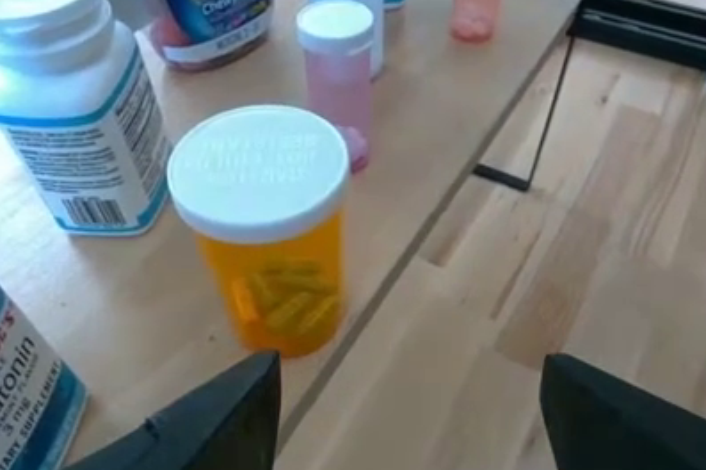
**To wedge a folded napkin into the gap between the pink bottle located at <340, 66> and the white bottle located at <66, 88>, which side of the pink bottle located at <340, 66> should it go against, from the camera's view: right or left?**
Left.

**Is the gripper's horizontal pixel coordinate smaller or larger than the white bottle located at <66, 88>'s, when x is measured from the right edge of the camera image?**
Smaller.

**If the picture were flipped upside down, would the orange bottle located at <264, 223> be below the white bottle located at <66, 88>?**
No.

